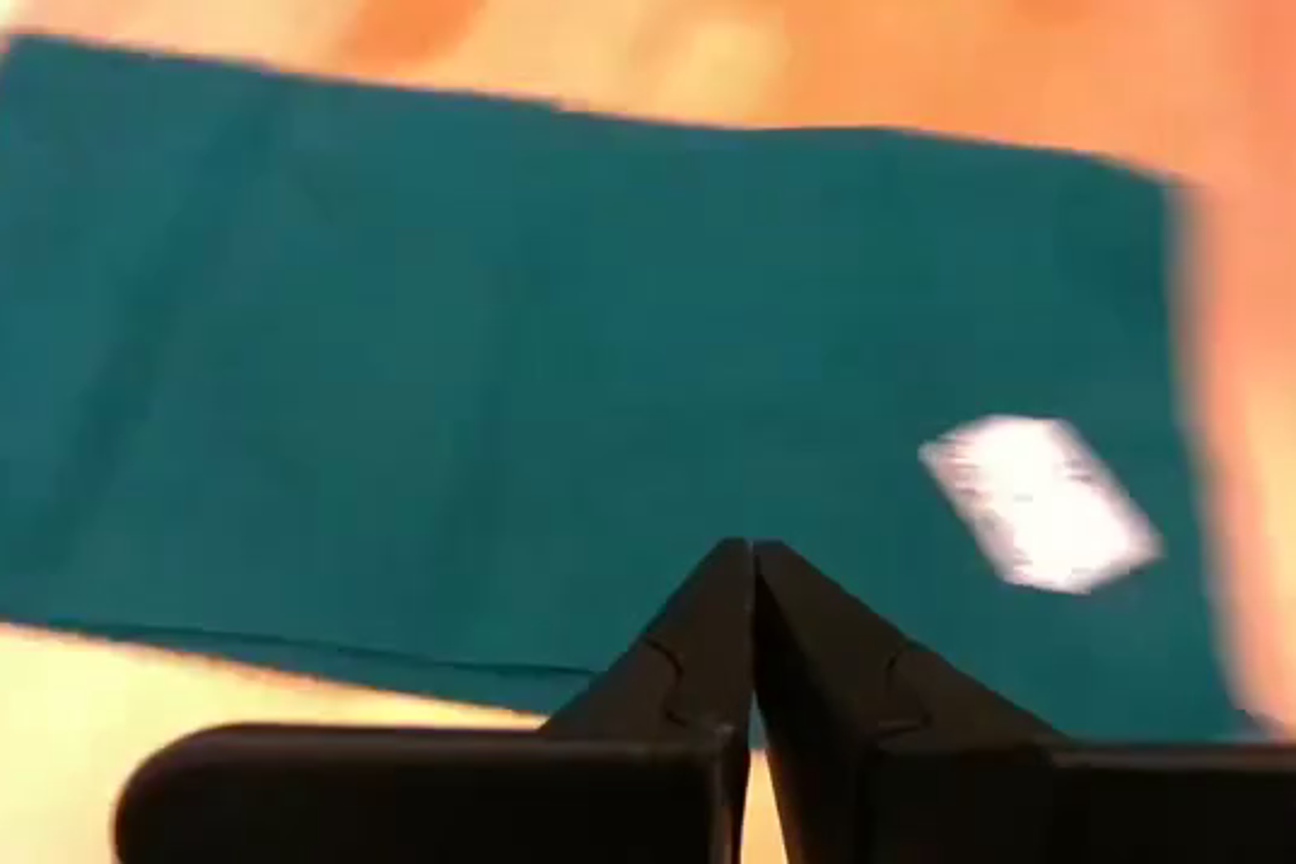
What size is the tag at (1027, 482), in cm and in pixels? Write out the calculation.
Actual size ~ 5.9 cm
Opposite edges: (984, 419), (1099, 585)
Size in pixels = sqrt((1099 - 984)**2 + (585 - 419)**2) = 202 px
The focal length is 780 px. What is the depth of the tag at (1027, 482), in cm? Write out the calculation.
Distance from the camera = focal length * actual size / size in pixels = 780 * 5.9 / 202 = 22.8 cm
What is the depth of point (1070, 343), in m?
0.26
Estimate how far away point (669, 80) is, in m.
0.32
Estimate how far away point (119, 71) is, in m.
0.32
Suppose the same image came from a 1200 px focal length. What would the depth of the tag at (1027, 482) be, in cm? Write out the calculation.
Distance from the camera = focal length * actual size / size in pixels = 1200 * 5.9 / 202 = 35.0 cm
